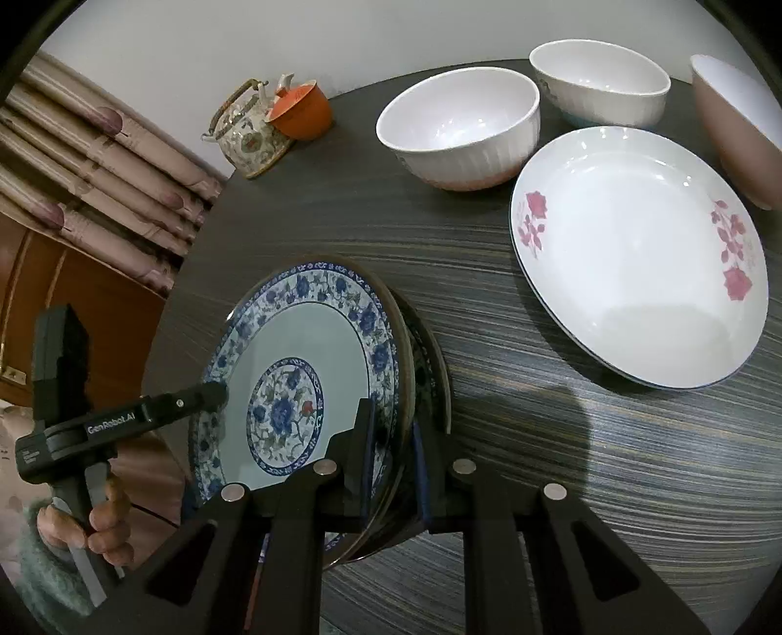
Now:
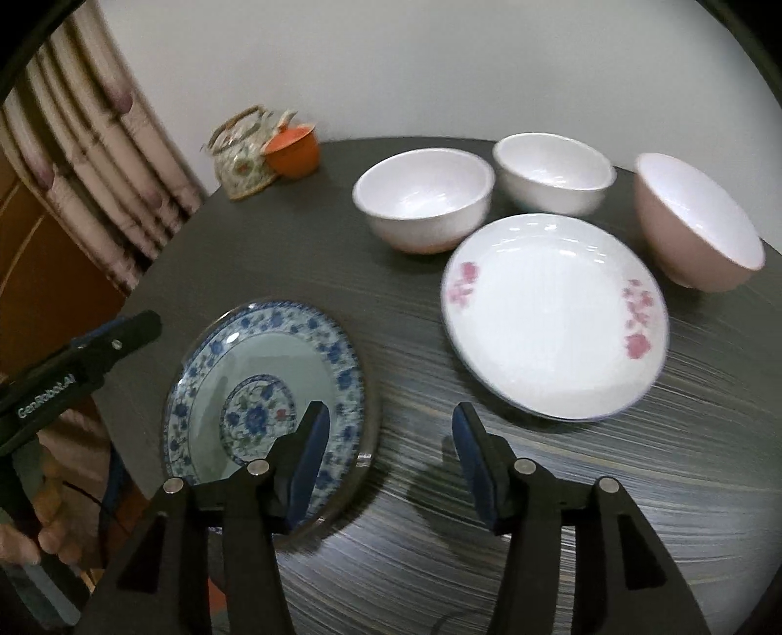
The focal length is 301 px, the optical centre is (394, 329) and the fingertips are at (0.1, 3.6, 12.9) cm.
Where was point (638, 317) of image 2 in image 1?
[732, 247]
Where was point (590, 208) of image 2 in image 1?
[653, 117]
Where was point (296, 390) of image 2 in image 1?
[323, 375]
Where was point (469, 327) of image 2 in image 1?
[549, 273]
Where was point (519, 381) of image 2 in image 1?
[616, 338]
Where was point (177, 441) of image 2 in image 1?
[206, 441]
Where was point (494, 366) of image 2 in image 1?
[585, 320]
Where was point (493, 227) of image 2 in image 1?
[553, 147]
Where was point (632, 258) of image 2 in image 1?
[713, 174]
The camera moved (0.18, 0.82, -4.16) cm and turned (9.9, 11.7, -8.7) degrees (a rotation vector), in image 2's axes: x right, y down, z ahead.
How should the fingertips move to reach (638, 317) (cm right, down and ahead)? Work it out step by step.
Same point in image 1: (732, 247)
Lens distortion: too large to triangulate
Depth ≈ 16.7 cm
Right of the camera ≈ 17.9 cm
Down from the camera ≈ -0.8 cm
Offset = (right, down, depth) - fingertips = (17.9, -0.8, 16.7) - (0.1, 3.6, 12.9) = (17.8, -4.4, 3.8) cm
If I closed now, would that point be between the fingertips? no
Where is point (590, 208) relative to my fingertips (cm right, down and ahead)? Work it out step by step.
Same point in image 1: (653, 117)
Lens distortion: too large to triangulate
Depth ≈ 20.0 cm
Right of the camera ≈ 16.6 cm
Down from the camera ≈ -10.2 cm
Offset = (right, down, depth) - fingertips = (16.6, -10.2, 20.0) - (0.1, 3.6, 12.9) = (16.5, -13.8, 7.1) cm
If I closed now, would that point be between the fingertips? no
